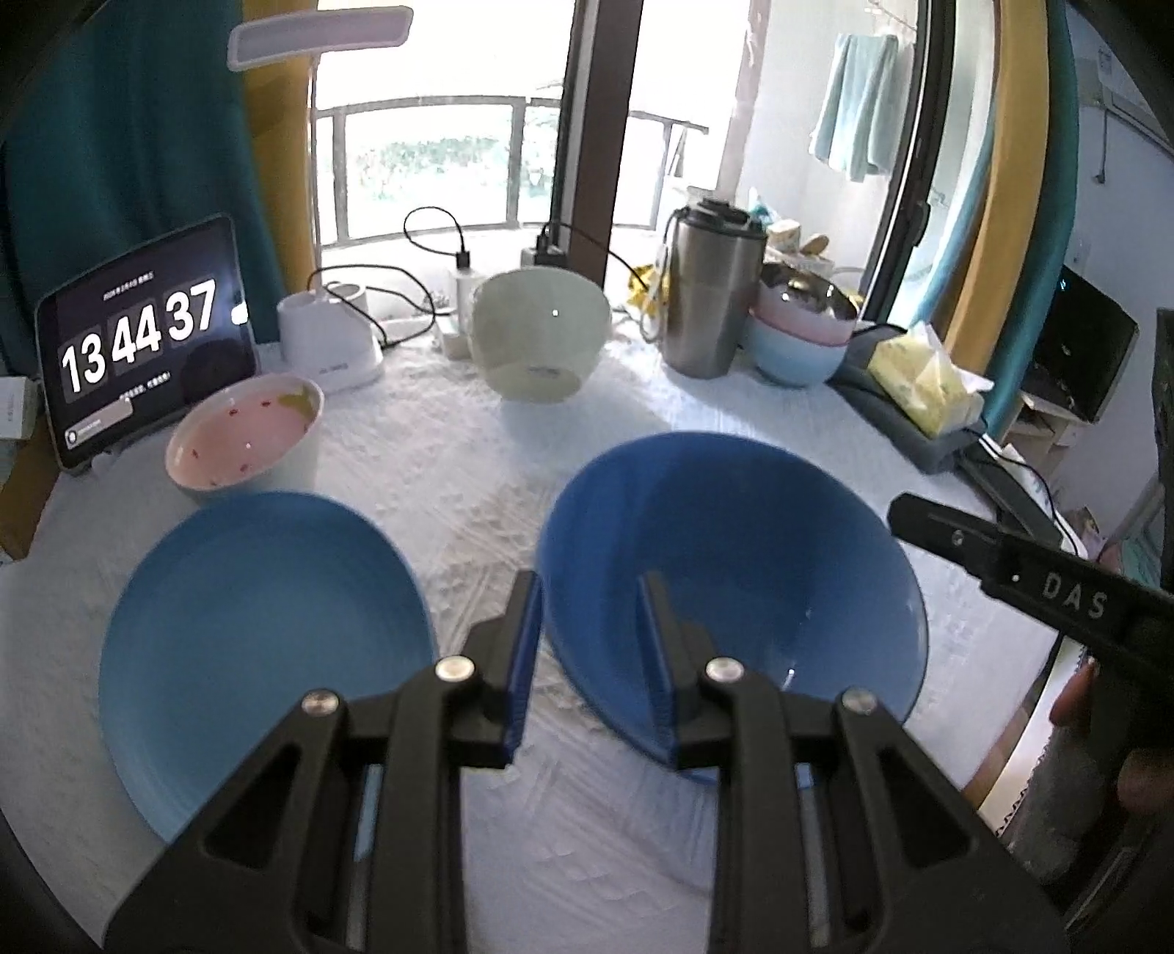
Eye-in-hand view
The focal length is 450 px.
1. Tell me the width of the white bowl located at (540, 329) in the real world. Tell me briefly.
Somewhere near 10.1 cm.
2. what is distance of the white cloth located at (588, 849) to the camera
Tell me briefly.
The white cloth located at (588, 849) sits about 14.0 cm away.
